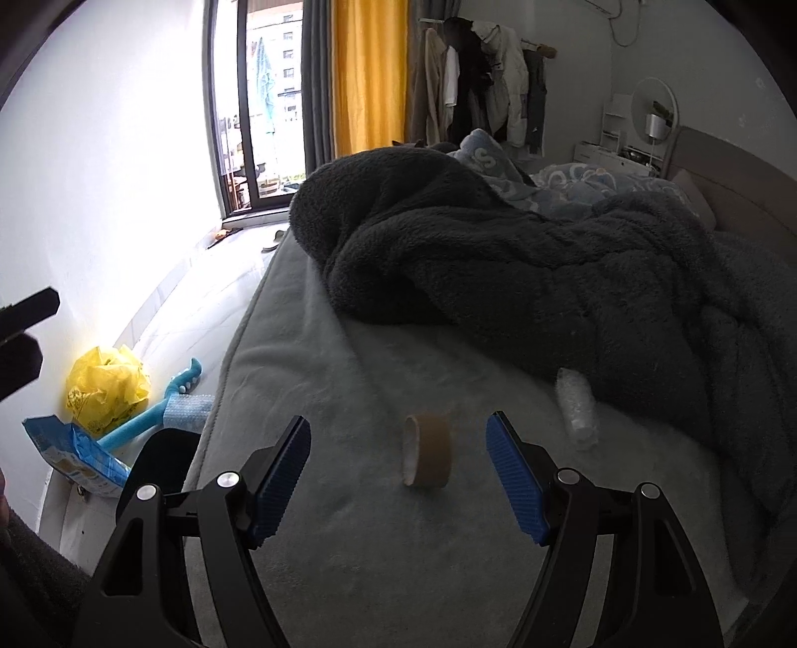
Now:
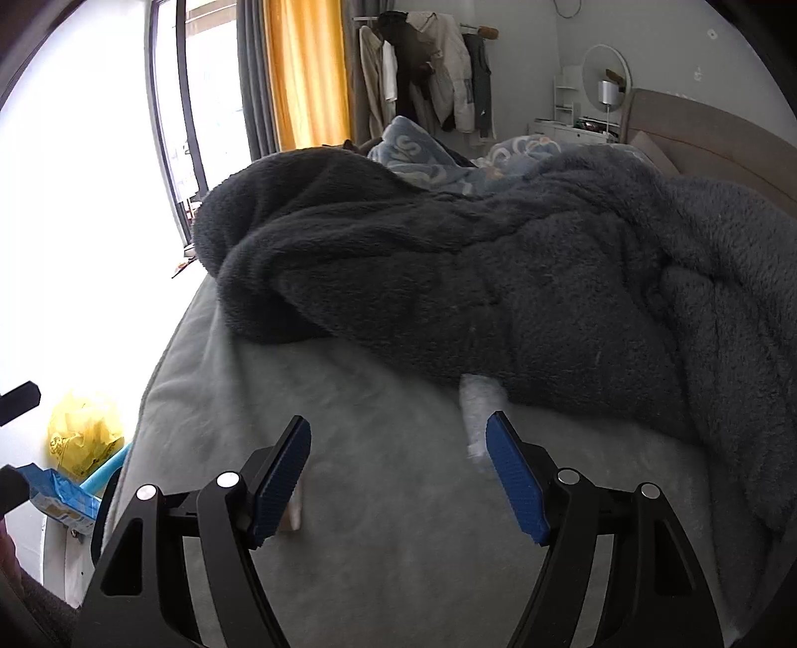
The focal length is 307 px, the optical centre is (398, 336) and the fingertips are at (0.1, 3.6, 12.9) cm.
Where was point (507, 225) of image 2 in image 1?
[592, 253]
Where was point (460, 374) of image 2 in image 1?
[558, 367]
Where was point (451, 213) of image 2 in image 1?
[546, 234]
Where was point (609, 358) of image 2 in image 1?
[662, 370]
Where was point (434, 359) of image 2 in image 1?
[541, 353]
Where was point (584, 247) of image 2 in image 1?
[649, 281]
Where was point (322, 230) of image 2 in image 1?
[458, 230]
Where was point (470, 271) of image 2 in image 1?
[566, 286]
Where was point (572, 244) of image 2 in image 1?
[641, 278]
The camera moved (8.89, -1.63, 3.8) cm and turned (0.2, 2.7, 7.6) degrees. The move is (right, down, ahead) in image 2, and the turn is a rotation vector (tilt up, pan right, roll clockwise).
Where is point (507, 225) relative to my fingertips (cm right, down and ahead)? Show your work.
Same point in image 1: (592, 253)
Lens distortion: too large to triangulate
Depth by eye ≈ 25.4 cm
Right of the camera ≈ 9.9 cm
Down from the camera ≈ -10.1 cm
Offset = (right, down, depth) - fingertips = (9.9, -10.1, 25.4) - (0.1, 3.6, 12.9) = (9.8, -13.7, 12.5) cm
If I closed now, would that point be between the fingertips? no
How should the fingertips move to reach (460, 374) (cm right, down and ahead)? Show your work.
Same point in image 1: (558, 367)
Lens distortion: too large to triangulate
Depth by eye ≈ 21.7 cm
Right of the camera = (x - centre x) · depth / focal length = (460 - 398) · 21.7 / 307 = 4.4 cm
Down from the camera = (y - centre y) · depth / focal length = (374 - 336) · 21.7 / 307 = 2.7 cm
Offset = (right, down, depth) - fingertips = (4.4, 2.7, 21.7) - (0.1, 3.6, 12.9) = (4.3, -0.9, 8.8) cm
If I closed now, would that point be between the fingertips? no
